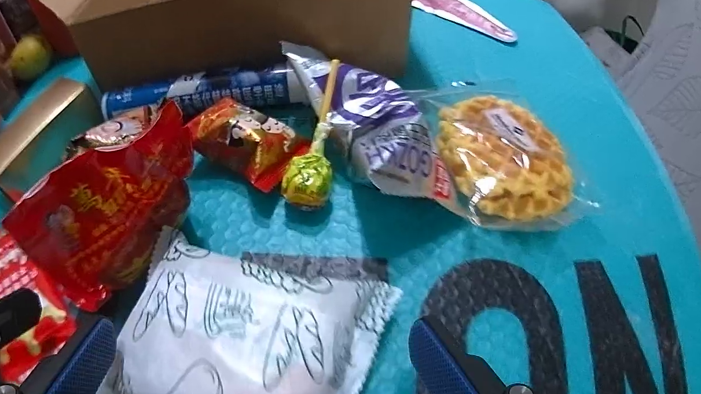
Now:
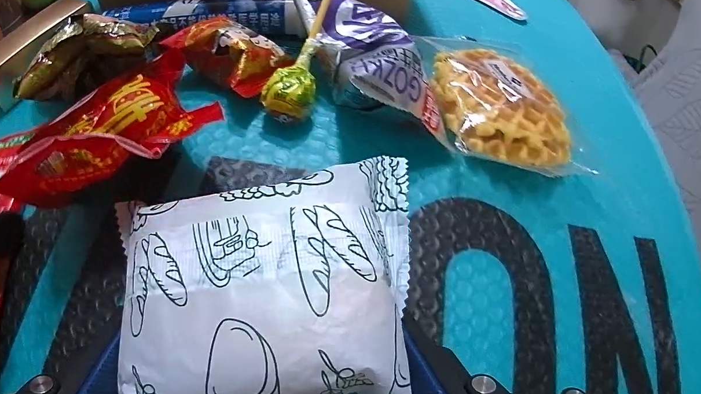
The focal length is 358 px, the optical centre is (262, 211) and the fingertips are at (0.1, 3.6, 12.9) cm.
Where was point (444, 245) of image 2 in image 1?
[464, 310]
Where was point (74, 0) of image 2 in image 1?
[70, 83]
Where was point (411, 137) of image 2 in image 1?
[427, 207]
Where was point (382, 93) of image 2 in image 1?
[398, 179]
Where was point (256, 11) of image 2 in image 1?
[259, 84]
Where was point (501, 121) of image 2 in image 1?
[508, 180]
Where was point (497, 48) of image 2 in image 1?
[496, 91]
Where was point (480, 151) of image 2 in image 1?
[490, 211]
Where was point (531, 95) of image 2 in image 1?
[533, 144]
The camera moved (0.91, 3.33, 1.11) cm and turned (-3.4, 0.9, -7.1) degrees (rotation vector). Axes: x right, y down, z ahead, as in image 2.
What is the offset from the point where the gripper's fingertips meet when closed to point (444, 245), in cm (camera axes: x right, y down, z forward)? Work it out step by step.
Same point in image 1: (464, 310)
Lens distortion: too large to triangulate
Depth ≈ 13.2 cm
Right of the camera ≈ 7.4 cm
Down from the camera ≈ 1.4 cm
Offset = (right, down, depth) - fingertips = (7.4, 1.4, 13.2) - (0.1, 3.6, 12.9) = (7.3, -2.2, 0.3) cm
If I closed now, would that point be between the fingertips? no
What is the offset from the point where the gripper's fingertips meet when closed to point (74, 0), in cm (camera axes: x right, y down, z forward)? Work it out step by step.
Same point in image 1: (70, 83)
Lens distortion: too large to triangulate
Depth ≈ 21.2 cm
Right of the camera ≈ -14.5 cm
Down from the camera ≈ -16.3 cm
Offset = (right, down, depth) - fingertips = (-14.5, -16.3, 21.2) - (0.1, 3.6, 12.9) = (-14.6, -19.9, 8.3) cm
If I closed now, would that point be between the fingertips? no
